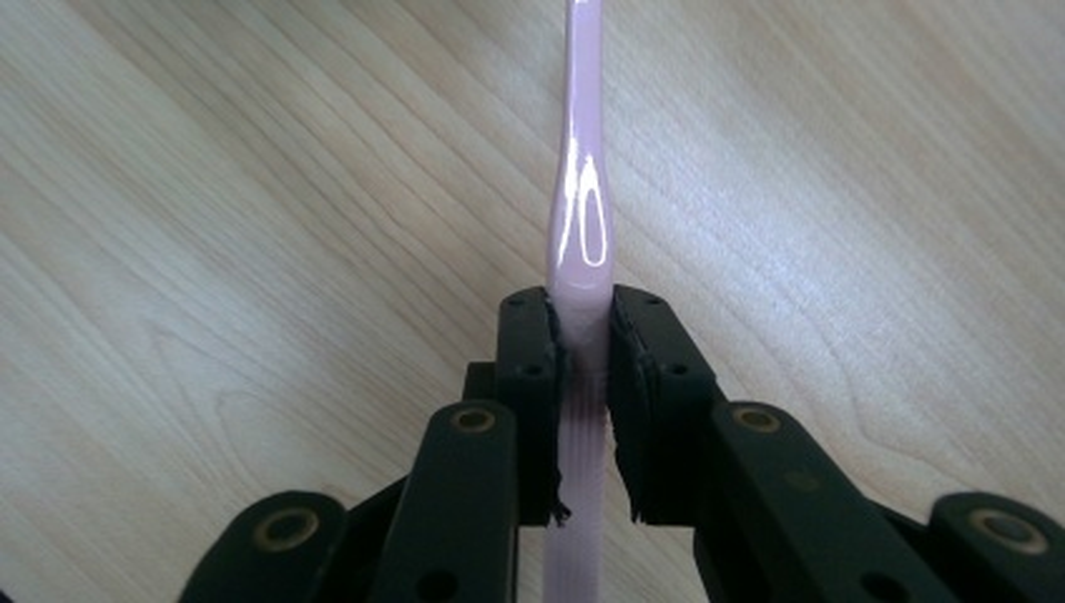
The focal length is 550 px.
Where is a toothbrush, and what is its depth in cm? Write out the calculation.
Position in the image: (581, 224)
Endpoints: (550, 301), (608, 301)
Size in pixels = 608 − 550 = 58 px
Physical size ≈ 1.1 cm
Distance from the camera = focal length × physical size / size in pixels = 550 × 1.1 / 58 = 10.4 cm
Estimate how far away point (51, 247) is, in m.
0.166
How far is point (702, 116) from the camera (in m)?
0.151
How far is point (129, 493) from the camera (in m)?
0.171
